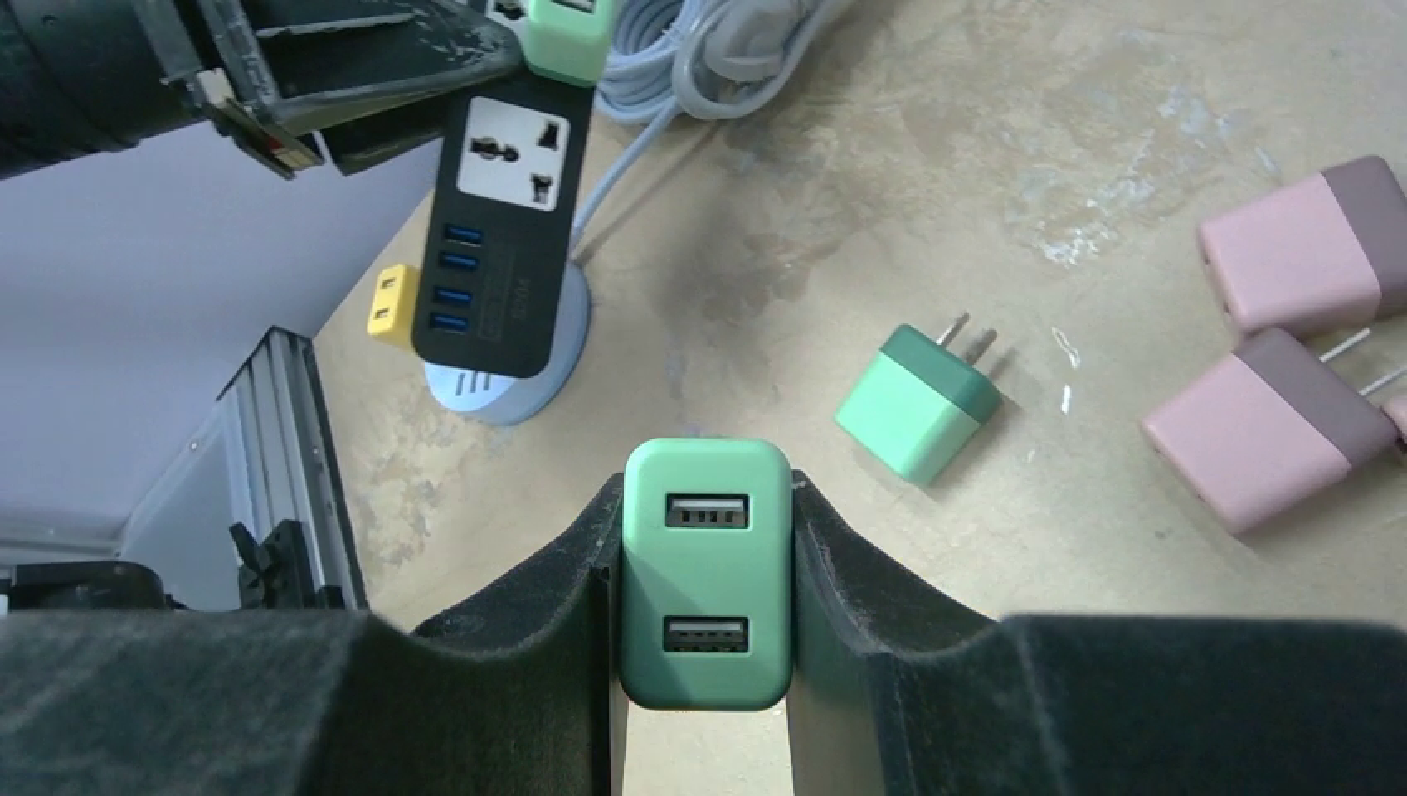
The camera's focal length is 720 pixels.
Down or up: in the picture, where is the yellow plug compared with the black power strip? -> down
Is the black power strip small enough across to fit between gripper fingers set to 0.09 m? Reply YES or NO. -> YES
With respect to the black power strip, where is the yellow plug in depth from the camera: farther or closer? -> farther
